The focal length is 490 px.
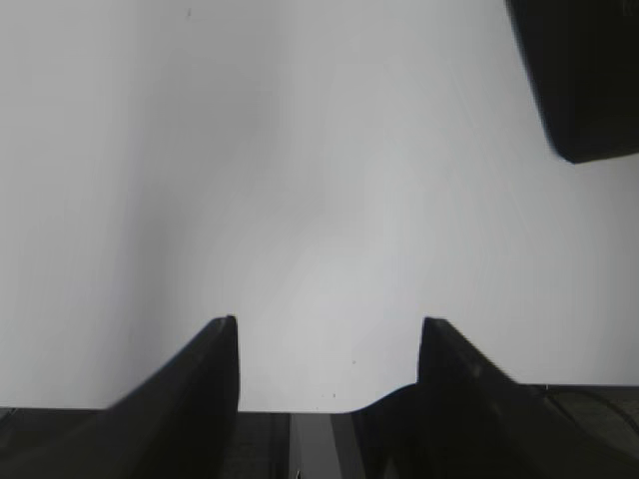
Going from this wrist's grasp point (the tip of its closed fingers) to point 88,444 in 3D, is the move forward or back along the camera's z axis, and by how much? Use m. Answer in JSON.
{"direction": "back", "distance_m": 0.052}

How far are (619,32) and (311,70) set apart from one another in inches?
6.31

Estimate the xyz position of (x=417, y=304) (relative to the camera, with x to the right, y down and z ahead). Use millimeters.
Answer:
(62, 52, 311)

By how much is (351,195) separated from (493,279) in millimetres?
106

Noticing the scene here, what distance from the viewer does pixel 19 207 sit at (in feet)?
0.94

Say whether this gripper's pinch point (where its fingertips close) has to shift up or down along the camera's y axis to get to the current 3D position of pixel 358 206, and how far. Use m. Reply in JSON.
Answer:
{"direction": "up", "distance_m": 0.042}

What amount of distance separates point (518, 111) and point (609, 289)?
129mm

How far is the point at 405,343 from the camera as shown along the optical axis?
1.028 ft

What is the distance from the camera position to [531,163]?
12.02 inches

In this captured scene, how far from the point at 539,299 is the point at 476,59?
15.6cm

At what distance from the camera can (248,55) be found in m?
0.29

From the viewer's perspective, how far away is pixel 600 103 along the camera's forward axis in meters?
0.26

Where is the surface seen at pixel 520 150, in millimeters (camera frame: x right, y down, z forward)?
(124, -45, 304)

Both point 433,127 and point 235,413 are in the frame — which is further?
point 433,127

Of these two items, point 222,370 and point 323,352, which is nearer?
point 222,370

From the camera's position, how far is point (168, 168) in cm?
29.1

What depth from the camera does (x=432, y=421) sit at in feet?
0.35

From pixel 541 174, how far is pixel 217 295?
0.703 feet

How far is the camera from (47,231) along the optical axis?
0.29m

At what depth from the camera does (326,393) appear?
1.030ft

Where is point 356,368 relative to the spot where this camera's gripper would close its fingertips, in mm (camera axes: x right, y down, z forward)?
(21, 61, 193)

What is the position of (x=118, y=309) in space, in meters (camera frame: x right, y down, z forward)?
(-0.122, 0.052, 0.299)

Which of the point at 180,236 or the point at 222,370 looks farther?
the point at 180,236

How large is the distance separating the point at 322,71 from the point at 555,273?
0.19 meters

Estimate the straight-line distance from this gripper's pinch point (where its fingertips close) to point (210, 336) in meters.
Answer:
0.03
